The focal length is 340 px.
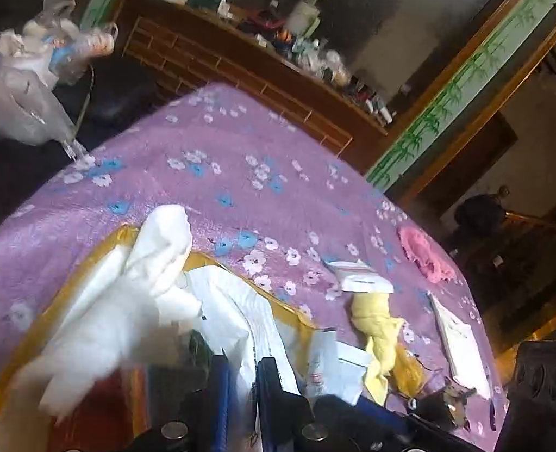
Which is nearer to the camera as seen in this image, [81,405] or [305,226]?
[81,405]

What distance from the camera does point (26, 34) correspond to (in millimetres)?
697

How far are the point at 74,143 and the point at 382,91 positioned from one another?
47.65 inches

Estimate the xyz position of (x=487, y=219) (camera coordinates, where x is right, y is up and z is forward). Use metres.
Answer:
(2.112, 0.146, 2.896)

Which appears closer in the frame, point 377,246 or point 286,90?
point 377,246

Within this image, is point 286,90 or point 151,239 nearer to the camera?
point 151,239

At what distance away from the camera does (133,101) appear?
1.04 m

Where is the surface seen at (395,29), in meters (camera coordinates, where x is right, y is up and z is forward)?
(0.521, 0.858, 1.194)

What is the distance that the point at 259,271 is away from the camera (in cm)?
34.2

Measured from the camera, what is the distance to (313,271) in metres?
0.37

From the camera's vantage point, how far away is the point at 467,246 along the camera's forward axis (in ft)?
10.52

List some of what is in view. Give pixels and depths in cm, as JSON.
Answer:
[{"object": "white packet", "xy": [240, 315], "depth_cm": 16.3}, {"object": "white cloth", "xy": [131, 304], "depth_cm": 17.1}, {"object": "paper sheet", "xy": [459, 343], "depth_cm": 56.6}, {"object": "dark motor", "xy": [445, 396], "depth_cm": 31.9}, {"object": "pink cloth", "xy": [424, 249], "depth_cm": 71.5}]

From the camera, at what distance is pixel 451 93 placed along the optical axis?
1.28 m

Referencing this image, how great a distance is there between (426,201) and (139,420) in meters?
4.84

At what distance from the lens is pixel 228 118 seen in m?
0.58

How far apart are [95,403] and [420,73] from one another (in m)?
1.58

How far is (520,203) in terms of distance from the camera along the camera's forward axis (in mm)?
3766

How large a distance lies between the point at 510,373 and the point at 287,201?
2529 millimetres
